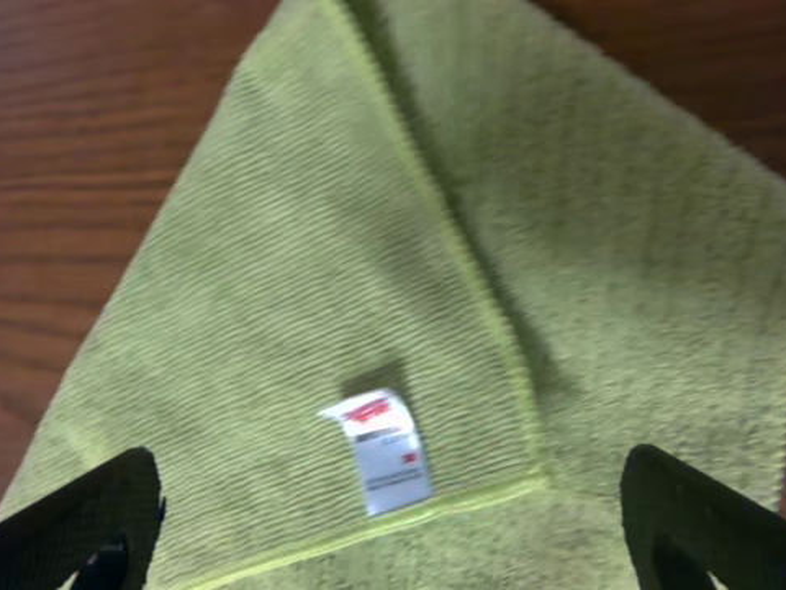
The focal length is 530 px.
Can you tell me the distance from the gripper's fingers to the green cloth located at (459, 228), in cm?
About 8.5 centimetres
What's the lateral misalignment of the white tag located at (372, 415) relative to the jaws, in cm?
Left by 0.4 centimetres
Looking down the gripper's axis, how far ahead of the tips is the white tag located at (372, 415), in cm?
About 6.4 centimetres
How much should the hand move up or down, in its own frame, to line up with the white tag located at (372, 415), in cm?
Down by 3.3 centimetres
